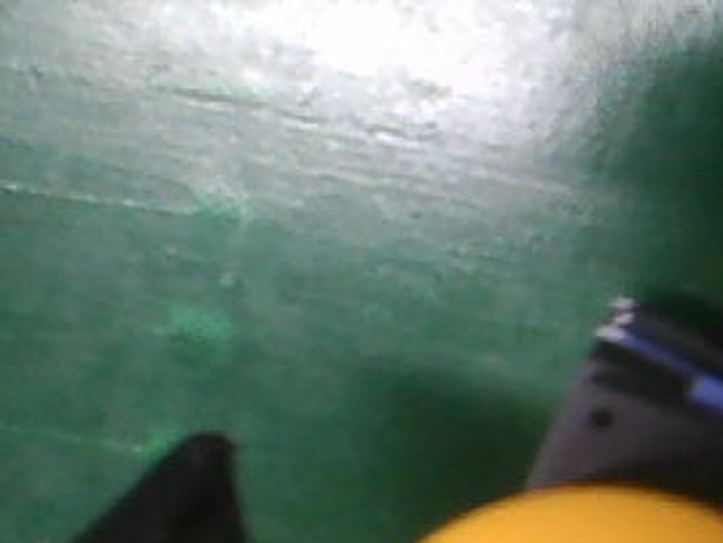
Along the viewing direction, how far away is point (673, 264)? 151 mm
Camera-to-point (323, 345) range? 164 mm
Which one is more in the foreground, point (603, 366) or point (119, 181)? point (603, 366)
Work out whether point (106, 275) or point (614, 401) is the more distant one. point (106, 275)
